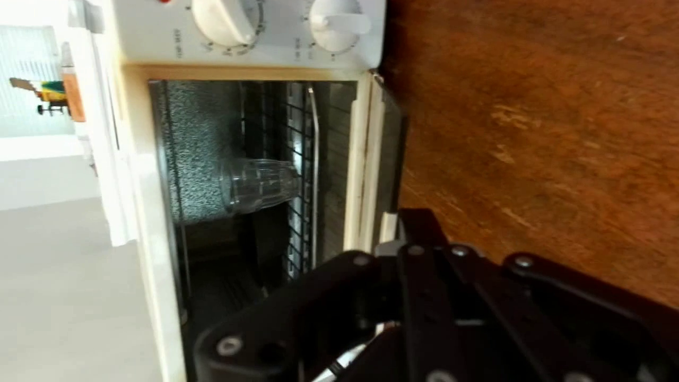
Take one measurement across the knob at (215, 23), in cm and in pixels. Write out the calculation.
Physical span ≈ 3.1 cm
Edges: (196, 23), (251, 23)
Span in pixels = 251 − 196 = 55 px
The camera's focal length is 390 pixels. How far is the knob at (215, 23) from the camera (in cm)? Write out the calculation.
Depth = focal length × physical span ÷ span in pixels = 390 × 3.1 ÷ 55 = 22.0 cm
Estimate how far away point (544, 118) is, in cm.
21.6
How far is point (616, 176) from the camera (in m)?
0.189
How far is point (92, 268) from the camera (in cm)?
170.8
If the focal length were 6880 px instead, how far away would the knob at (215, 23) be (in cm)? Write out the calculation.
Depth = focal length × physical span ÷ span in pixels = 6880 × 3.1 ÷ 55 = 387.8 cm
